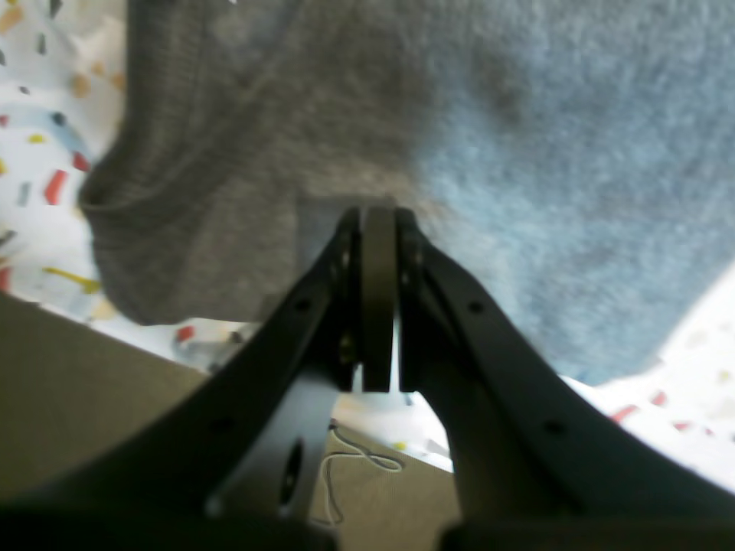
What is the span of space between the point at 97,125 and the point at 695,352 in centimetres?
29.7

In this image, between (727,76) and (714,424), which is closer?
(727,76)

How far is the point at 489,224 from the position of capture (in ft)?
0.517

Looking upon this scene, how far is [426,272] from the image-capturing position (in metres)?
0.094

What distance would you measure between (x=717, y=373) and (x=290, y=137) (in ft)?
0.719

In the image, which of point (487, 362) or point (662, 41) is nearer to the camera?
point (487, 362)

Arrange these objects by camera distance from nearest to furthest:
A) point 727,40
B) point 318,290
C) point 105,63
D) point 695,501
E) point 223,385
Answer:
point 695,501
point 223,385
point 318,290
point 727,40
point 105,63

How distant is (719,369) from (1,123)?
36.0cm

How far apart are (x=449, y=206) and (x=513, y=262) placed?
0.034 m

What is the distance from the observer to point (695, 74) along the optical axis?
0.146 m

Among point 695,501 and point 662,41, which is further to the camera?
point 662,41

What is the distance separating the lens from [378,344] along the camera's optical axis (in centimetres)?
9.2

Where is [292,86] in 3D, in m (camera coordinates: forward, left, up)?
(0.150, 0.026, 0.067)

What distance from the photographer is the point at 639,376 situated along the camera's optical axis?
0.642 feet

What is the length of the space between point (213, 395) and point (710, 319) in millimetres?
214

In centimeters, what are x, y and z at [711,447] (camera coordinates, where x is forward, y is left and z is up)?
(20.3, -17.4, -8.7)

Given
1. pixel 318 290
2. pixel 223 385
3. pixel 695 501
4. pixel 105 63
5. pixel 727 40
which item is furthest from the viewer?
pixel 105 63

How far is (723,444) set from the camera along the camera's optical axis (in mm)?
201

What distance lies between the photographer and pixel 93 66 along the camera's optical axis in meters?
0.190

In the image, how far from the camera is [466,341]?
0.073 m

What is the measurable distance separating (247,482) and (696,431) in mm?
237

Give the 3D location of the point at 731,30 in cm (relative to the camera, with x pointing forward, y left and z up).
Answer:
(14.1, -12.9, 8.7)

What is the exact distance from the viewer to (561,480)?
48 mm
